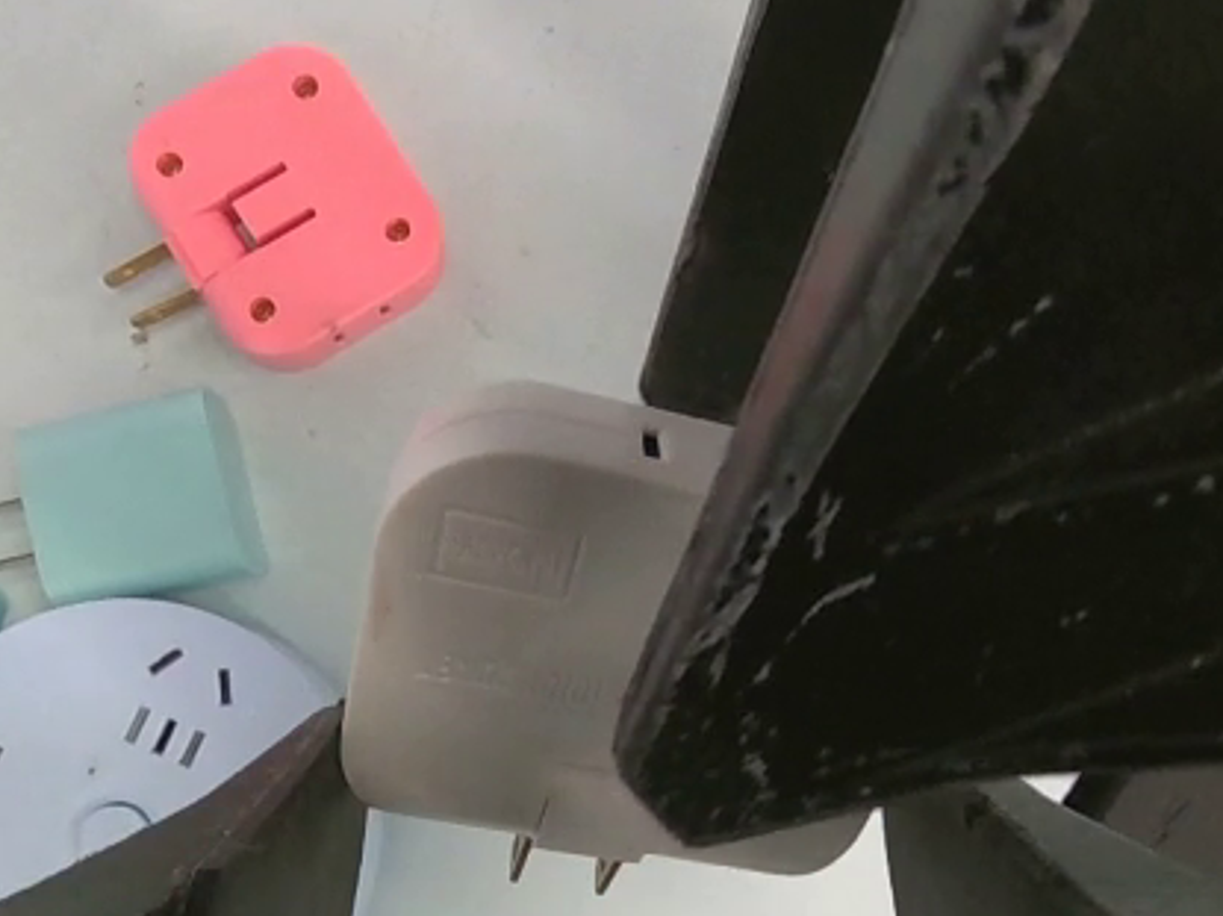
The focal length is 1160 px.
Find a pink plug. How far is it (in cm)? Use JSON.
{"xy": [296, 219], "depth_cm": 26.4}
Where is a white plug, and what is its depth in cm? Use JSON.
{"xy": [546, 505], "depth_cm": 11.6}
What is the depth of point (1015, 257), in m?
0.063
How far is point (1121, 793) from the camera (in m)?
0.286
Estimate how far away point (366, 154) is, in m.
0.264
